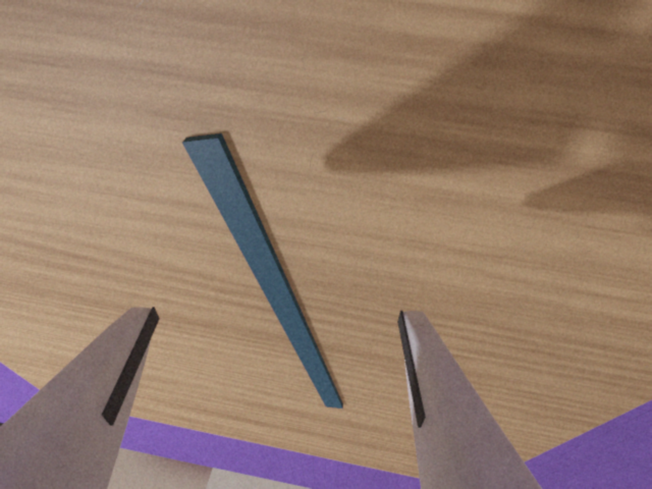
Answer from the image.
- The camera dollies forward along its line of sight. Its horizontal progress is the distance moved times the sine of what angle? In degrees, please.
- ~48 deg.
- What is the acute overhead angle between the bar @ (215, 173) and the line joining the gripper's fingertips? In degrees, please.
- ~76 deg.
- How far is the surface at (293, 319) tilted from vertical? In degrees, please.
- ~90 deg.
